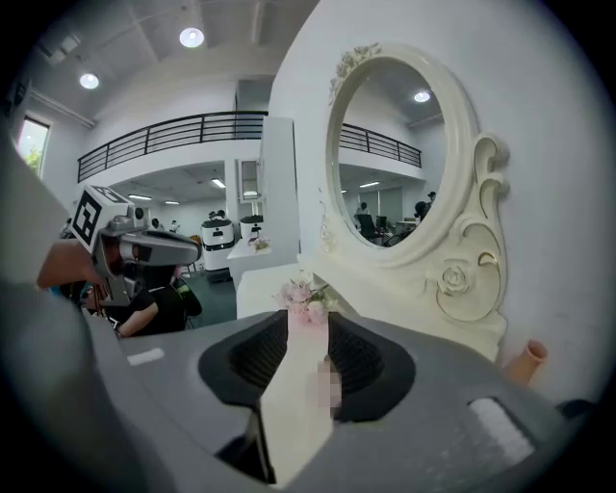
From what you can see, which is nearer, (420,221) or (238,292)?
(420,221)

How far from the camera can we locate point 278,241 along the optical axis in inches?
45.37

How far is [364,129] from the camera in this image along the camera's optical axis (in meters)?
0.40

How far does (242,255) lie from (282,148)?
3.004 feet

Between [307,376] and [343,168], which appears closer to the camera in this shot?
[307,376]

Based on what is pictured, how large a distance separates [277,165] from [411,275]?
1.13m

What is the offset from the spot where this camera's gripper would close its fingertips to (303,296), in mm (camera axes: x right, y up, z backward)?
(-8, -91, -284)

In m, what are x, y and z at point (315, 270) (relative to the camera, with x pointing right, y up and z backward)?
(0.023, -0.097, -0.540)

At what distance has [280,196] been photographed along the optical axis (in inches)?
43.13

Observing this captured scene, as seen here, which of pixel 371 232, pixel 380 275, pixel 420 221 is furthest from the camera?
pixel 371 232

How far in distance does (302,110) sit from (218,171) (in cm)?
324.3

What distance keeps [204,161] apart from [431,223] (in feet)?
11.89

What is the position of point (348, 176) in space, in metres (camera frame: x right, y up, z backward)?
(0.152, 0.258, -0.516)

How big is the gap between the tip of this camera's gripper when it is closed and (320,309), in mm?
272

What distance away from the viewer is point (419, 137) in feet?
0.76

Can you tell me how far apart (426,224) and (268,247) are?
121.5 centimetres

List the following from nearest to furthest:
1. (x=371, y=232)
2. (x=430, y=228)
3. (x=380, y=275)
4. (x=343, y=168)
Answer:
(x=430, y=228) → (x=380, y=275) → (x=371, y=232) → (x=343, y=168)

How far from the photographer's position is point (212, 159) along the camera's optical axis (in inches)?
95.45

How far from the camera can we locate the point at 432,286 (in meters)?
0.23

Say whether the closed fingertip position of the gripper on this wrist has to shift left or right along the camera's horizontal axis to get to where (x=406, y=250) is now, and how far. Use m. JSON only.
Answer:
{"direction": "right", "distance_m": 0.223}

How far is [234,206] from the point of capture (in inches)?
107.67

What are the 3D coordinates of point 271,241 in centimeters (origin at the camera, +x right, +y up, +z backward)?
(-29.5, 2.4, -113.4)

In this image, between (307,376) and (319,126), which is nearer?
(307,376)

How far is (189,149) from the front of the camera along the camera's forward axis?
2217 mm

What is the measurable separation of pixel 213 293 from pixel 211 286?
28.3cm

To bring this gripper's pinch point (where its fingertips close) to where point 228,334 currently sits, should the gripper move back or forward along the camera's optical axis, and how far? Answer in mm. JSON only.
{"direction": "back", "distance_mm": 49}

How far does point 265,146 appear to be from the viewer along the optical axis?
982 millimetres
